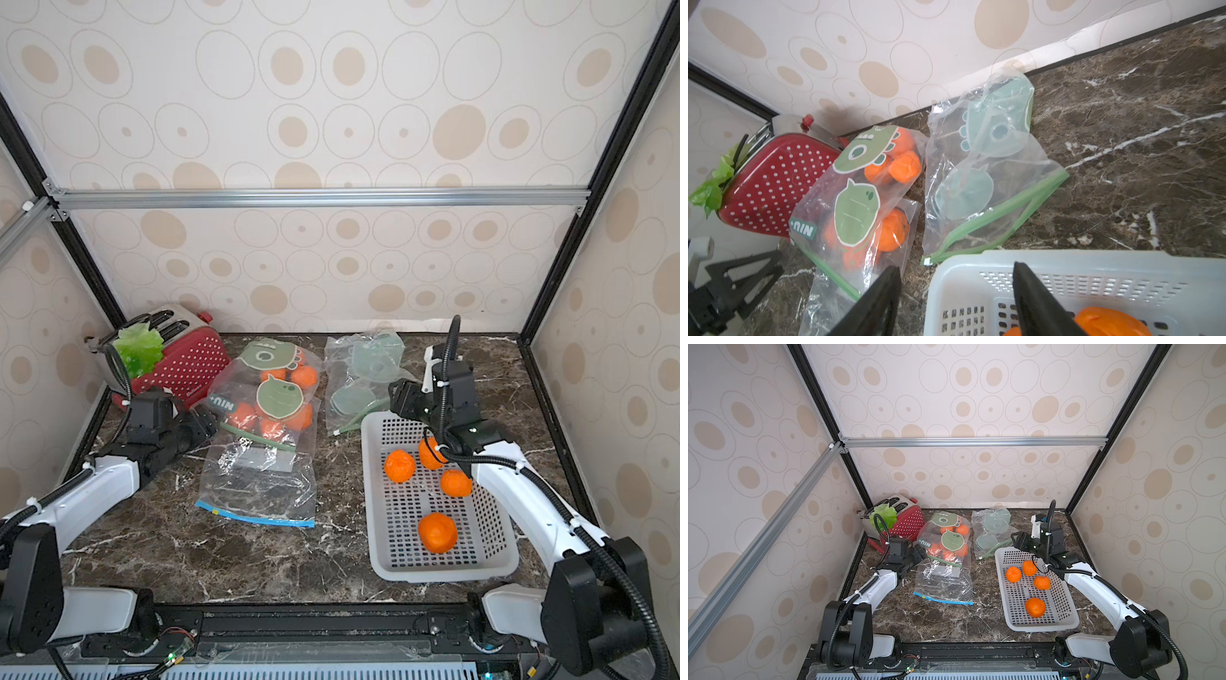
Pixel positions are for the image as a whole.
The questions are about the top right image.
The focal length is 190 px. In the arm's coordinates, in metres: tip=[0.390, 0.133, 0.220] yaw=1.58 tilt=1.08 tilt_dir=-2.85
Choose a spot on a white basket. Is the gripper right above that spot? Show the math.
White basket: pixel (979, 261)
Going straight down, the gripper lands at: (1026, 285)
Error right in the picture ≈ -0.028 m
Error up in the picture ≈ 0.016 m
Picture right, in the arm's axes = (cos(yaw), sin(yaw)) = (cos(1.58), sin(1.58)) = (-0.009, 1.000)
Picture up, in the arm's axes = (-sin(yaw), cos(yaw)) = (-1.000, -0.009)
Move = error right × picture right + error up × picture up = -0.028 × (-0.009, 1.000) + 0.016 × (-1.000, -0.009) = (-0.016, -0.028) m
New position = tip + move = (0.390, 0.133) + (-0.016, -0.028) = (0.374, 0.105) m
Length of the move = √((-0.016)² + (-0.028)²) = 0.032 m
Lined up (within 0.02 m)? 0.032 ≥ 0.02, so no
